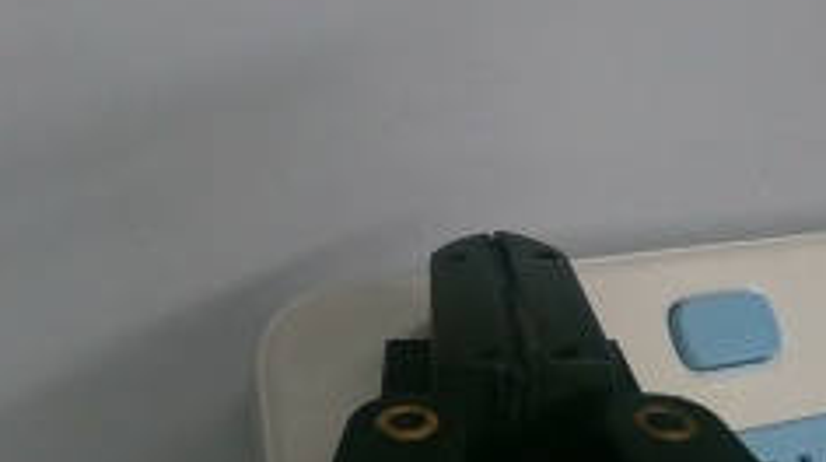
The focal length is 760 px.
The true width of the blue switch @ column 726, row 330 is 1.1 cm.
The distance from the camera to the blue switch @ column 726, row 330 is 12.3 cm.
